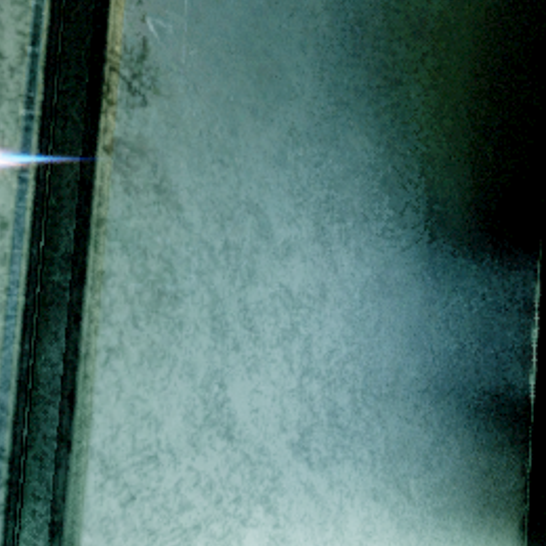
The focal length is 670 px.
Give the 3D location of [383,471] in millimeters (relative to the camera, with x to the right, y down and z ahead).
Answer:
(280, 491, 1675)

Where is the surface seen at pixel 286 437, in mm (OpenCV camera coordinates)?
(35, 352, 1453)

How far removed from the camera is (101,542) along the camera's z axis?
46.3 inches

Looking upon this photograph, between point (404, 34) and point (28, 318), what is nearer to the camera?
point (28, 318)

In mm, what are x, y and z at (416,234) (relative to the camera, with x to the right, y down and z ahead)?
(382, -104, 1739)

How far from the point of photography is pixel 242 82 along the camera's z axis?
52.8 inches

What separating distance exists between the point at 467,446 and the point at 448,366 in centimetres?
26

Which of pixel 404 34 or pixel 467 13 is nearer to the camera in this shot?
pixel 404 34

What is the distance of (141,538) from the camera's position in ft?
4.03

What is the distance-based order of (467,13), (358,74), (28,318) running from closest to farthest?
(28,318), (358,74), (467,13)

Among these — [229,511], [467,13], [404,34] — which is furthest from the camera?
[467,13]

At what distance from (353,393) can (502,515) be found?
2.78 ft

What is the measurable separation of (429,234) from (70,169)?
3.23 feet

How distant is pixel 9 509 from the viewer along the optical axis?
108 centimetres

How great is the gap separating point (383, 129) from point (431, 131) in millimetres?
204

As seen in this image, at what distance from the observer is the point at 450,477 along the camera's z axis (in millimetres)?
1874

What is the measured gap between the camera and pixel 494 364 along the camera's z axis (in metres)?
2.01

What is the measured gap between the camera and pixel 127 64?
1.17 meters

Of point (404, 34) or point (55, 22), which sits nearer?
point (55, 22)

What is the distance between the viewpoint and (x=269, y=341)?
1413 millimetres

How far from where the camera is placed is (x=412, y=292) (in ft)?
5.69

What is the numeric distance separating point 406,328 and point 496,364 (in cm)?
47

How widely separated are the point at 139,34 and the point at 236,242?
43 centimetres
